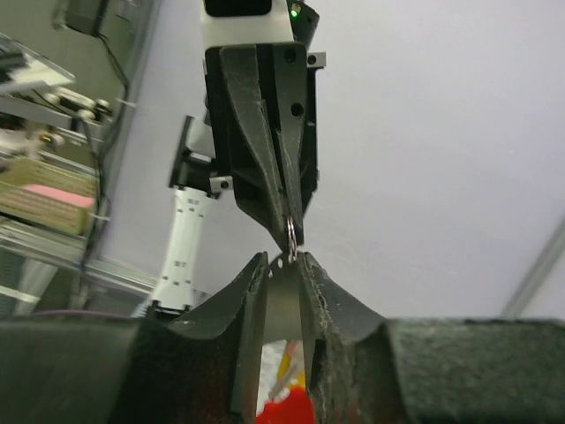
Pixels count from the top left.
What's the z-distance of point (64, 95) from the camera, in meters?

I'd say 1.470 m.

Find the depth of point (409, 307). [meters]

0.868 m.

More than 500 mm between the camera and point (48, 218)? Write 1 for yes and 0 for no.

1

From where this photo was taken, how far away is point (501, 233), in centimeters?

Maybe 81.5 cm.

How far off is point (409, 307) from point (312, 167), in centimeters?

I get 73.6 cm.

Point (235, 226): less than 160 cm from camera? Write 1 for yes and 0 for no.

1

